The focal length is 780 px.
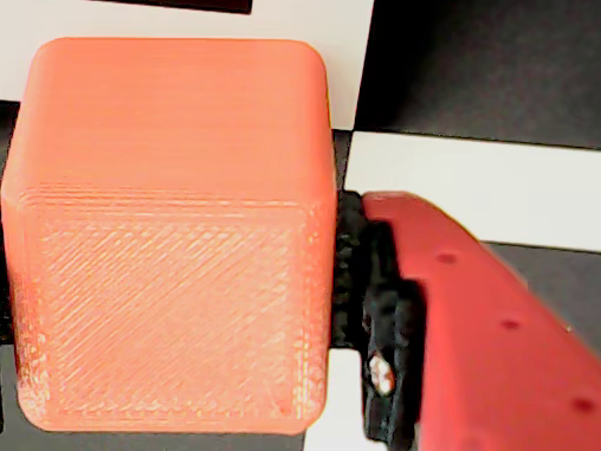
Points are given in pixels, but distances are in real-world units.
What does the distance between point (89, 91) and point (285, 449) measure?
0.129 feet

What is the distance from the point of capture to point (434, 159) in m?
0.061

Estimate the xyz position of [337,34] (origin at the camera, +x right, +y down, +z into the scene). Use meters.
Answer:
(0.003, -0.014, 0.057)

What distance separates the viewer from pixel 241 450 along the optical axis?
74 millimetres

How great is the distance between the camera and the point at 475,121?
0.060 metres

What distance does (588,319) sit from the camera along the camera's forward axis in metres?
0.068

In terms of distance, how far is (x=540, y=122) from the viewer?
60mm

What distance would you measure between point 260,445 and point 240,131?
0.115 ft

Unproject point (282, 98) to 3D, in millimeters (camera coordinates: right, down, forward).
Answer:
(-1, -9, 54)

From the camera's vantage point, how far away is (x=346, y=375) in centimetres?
7.0

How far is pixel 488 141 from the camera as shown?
0.200 ft

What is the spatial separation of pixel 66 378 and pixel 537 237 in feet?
0.127

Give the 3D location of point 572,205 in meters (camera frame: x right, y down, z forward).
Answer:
(0.022, -0.002, 0.063)

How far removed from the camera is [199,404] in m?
0.053

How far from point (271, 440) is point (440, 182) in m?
0.030

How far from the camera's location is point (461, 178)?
0.203 ft
